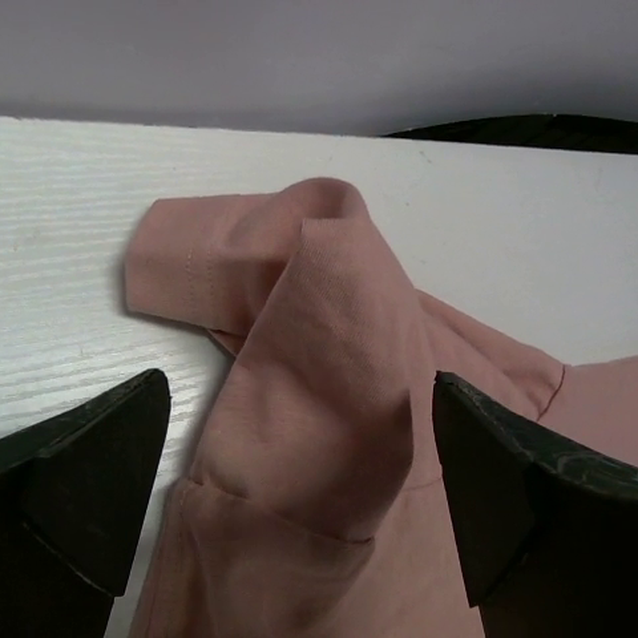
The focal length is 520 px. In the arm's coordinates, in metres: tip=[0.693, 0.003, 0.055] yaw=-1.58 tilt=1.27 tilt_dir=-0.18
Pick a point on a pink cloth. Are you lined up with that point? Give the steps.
Pink cloth: pixel (307, 528)
Spot straight below the gripper: (291, 385)
Error right in the picture: about 0.008 m
Error up in the picture: about -0.039 m
Picture right, in the arm's axes = (cos(yaw), sin(yaw)) = (cos(-1.58), sin(-1.58)) = (-0.009, -1.000)
Picture up, in the arm's axes = (-sin(yaw), cos(yaw)) = (1.000, -0.009)
Move = error right * picture right + error up * picture up = 0.008 * (-0.009, -1.000) + (-0.039) * (1.000, -0.009) = (-0.039, -0.008) m
Goal = tip + move = (0.693, 0.003) + (-0.039, -0.008) = (0.654, -0.005) m
Distance to move = sqrt((-0.039)^2 + (-0.008)^2) = 0.040 m
Lined up (within 0.02 m)? 0.040 >= 0.02, so no
